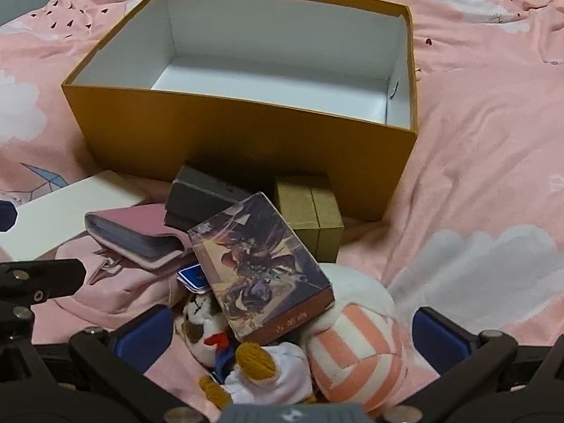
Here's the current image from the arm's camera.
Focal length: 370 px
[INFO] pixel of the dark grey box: (206, 194)
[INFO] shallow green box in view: No
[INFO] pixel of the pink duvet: (524, 134)
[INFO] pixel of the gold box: (310, 209)
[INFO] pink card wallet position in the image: (136, 234)
